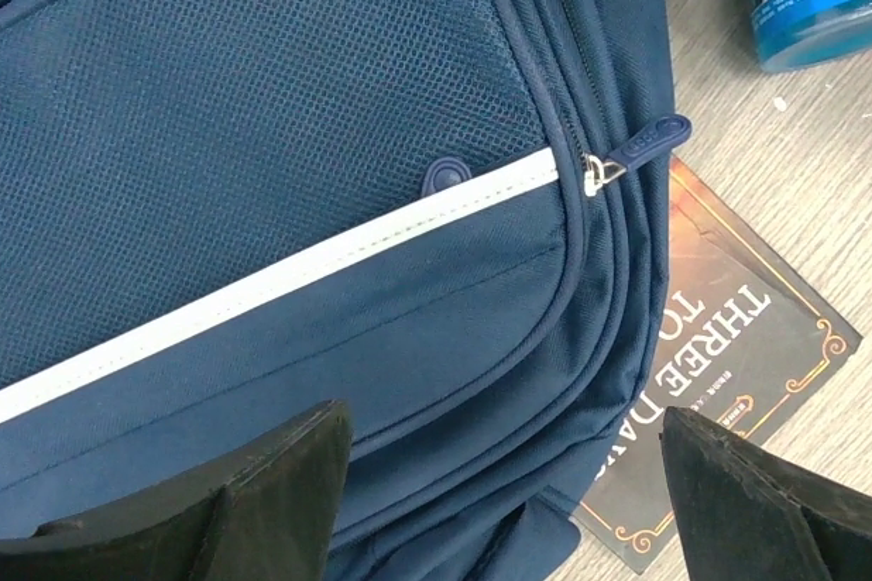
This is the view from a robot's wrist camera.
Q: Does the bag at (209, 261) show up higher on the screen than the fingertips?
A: yes
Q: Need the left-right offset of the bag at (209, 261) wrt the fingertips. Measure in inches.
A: left 3.4 in
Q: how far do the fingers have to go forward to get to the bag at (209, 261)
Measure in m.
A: 0.052 m
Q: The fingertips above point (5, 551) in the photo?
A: yes
